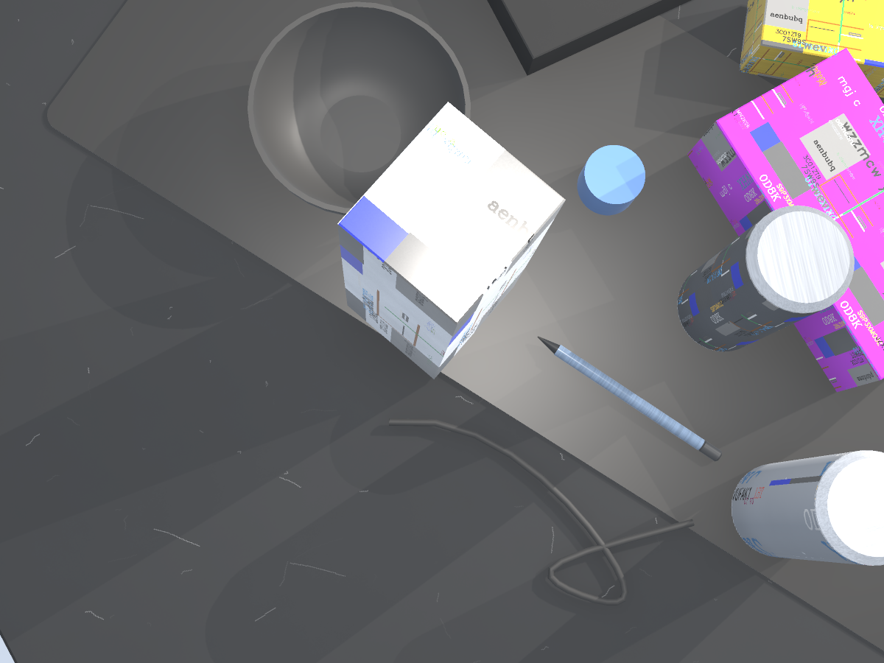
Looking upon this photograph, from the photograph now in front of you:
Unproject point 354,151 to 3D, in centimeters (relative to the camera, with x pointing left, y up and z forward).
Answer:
(5.2, 10.7, 67.3)

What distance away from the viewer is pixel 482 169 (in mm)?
486

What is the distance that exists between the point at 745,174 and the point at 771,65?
0.309 ft

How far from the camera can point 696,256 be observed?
67.9 cm

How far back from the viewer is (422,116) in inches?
26.51

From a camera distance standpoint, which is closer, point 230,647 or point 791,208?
point 791,208

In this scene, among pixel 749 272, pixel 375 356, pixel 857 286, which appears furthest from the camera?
pixel 375 356

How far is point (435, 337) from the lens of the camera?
53.7 centimetres

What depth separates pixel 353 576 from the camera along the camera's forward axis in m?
0.638

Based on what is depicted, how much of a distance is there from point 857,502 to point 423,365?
0.239 metres

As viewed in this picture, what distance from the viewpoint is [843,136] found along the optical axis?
0.632 m

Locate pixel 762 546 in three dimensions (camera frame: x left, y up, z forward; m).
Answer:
(-0.176, -0.119, 0.626)

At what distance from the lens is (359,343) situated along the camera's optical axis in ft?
2.164

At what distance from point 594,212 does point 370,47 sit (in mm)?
165

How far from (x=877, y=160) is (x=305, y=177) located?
0.322 metres

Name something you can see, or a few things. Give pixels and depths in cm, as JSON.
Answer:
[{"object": "can", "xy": [815, 508], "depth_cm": 52.7}]

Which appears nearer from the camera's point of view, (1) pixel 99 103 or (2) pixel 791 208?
(2) pixel 791 208

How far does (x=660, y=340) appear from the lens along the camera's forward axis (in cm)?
66.9
